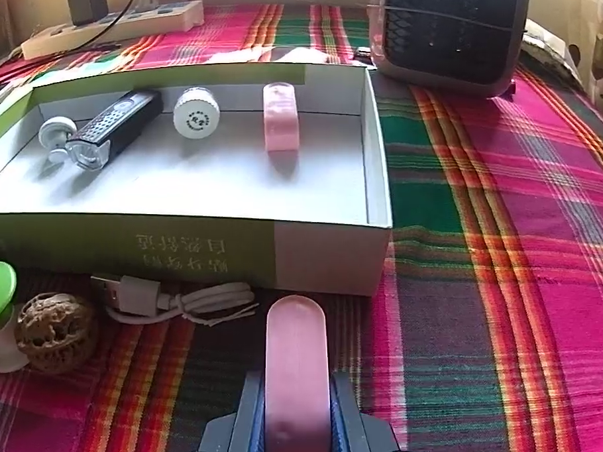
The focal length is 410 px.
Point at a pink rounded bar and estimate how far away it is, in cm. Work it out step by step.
Location: (297, 353)
Opposite edges: (265, 377), (328, 377)
Apparent size = 328 - 265 = 63 px
Actual size ~ 1.7 cm
Distance = focal length * actual size / apparent size = 410 * 1.7 / 63 = 11.1 cm
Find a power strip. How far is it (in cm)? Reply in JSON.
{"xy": [175, 15], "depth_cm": 37.9}
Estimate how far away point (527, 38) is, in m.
0.324
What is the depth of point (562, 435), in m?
0.114
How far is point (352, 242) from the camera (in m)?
0.129
